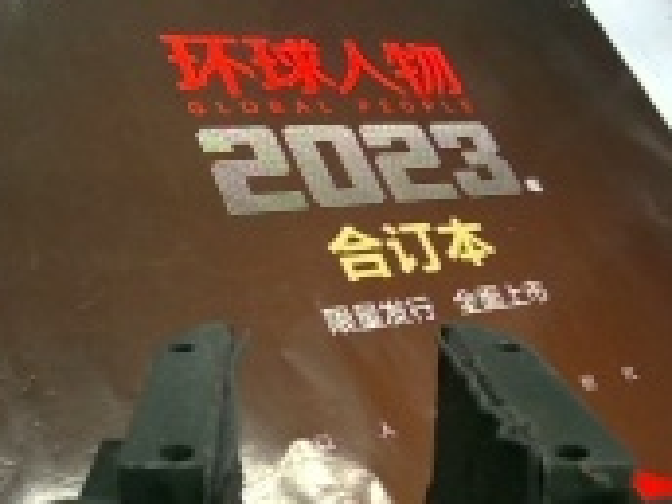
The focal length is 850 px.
Q1. hey which is further back, the spot at pixel (224, 240) or the spot at pixel (642, 287)
Format: JSON
A1. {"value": "spot at pixel (642, 287)"}

Q2. From the viewpoint of this shot, is the spot at pixel (162, 404) under 0.055m away? Format: JSON
A2. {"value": false}

Q3. How far does the camera sit from the spot at pixel (37, 17) (meters)? Format: JSON
A3. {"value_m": 0.177}

Q4. which is nearer, the spot at pixel (470, 498) or the spot at pixel (423, 275)
Format: JSON
A4. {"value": "spot at pixel (470, 498)"}

Q5. How far from the camera would you say the dark magazine at pixel (306, 255) is (meters)? Format: JSON
A5. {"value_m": 0.171}

Q6. I want to know how far the spot at pixel (420, 384) is from the camera. I need it in meters. Format: JSON
A6. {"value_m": 0.164}

Q7. I'm wondering how far the spot at pixel (642, 287) is from the dark magazine at pixel (306, 255). I need it in meters. Format: JSON
A7. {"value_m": 0.089}

